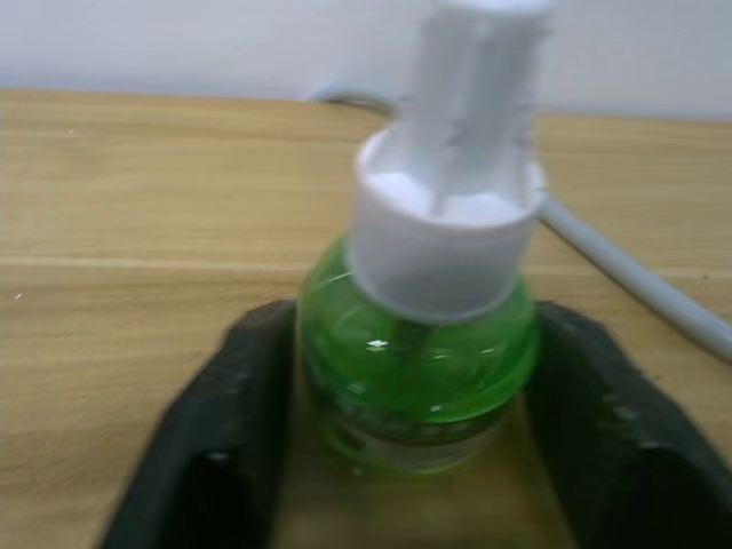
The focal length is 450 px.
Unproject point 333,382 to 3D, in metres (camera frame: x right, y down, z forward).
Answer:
(-0.005, 0.017, 0.072)

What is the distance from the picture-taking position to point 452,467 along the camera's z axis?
83 mm

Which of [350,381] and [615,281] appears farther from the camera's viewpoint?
[615,281]

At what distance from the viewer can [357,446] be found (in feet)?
0.26

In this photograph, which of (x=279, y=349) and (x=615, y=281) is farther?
(x=615, y=281)

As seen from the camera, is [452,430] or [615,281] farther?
[615,281]

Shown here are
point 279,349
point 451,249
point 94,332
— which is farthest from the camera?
point 94,332

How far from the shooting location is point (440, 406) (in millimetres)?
70

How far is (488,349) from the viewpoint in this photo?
7.0 centimetres

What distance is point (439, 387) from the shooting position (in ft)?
0.23

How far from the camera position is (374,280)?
6.4 centimetres

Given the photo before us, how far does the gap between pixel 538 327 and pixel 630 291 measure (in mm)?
83

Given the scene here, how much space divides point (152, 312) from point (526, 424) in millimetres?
98

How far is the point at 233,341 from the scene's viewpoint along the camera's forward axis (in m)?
0.07

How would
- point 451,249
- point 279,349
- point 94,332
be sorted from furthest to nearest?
1. point 94,332
2. point 279,349
3. point 451,249

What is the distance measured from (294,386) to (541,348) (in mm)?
46

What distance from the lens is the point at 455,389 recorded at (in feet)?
0.23

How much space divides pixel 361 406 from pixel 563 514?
1.50 inches

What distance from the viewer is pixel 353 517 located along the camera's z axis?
0.260ft

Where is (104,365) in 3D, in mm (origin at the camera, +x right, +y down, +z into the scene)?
(-63, 22, 108)

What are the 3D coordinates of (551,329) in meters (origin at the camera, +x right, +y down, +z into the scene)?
(0.032, 0.010, 0.076)

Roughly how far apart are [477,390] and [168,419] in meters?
0.05
